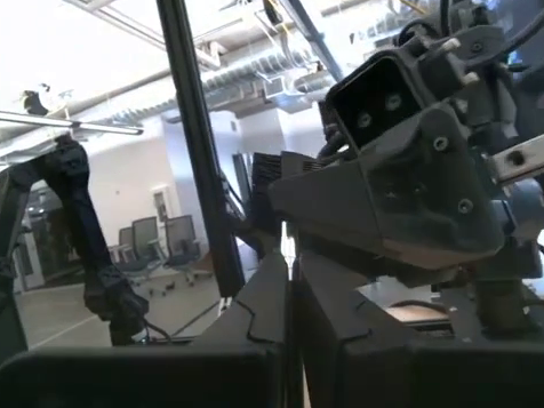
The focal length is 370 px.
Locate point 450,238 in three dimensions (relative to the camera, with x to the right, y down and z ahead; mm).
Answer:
(66, 13, 139)

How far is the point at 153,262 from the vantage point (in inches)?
179.04

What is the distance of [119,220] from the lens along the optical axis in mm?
4587

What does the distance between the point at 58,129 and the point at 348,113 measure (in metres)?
4.901

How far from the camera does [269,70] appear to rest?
4488 mm

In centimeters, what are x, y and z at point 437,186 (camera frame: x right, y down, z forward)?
(6.2, -0.6, 14.3)

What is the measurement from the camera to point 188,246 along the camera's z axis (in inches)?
183.32

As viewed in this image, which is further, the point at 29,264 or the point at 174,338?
the point at 29,264

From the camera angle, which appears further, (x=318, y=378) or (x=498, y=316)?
(x=498, y=316)

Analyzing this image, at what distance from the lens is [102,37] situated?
10.420ft

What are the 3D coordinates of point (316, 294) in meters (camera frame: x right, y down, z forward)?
(0.009, 0.019, 0.078)

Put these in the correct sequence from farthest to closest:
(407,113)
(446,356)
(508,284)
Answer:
(508,284) > (407,113) > (446,356)

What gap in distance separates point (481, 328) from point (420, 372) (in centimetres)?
53.6

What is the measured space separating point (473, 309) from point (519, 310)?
7.8cm

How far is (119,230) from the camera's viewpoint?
4.570 meters

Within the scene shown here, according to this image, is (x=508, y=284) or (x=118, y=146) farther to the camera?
(x=118, y=146)

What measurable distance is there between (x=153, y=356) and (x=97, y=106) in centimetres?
508.5

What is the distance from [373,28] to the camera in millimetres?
4040

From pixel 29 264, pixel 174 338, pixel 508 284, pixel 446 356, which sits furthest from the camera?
pixel 29 264

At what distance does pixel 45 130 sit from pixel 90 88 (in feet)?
2.621

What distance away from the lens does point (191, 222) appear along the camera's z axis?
4684 mm

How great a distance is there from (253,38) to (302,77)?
3.420ft

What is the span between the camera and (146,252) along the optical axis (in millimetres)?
4557
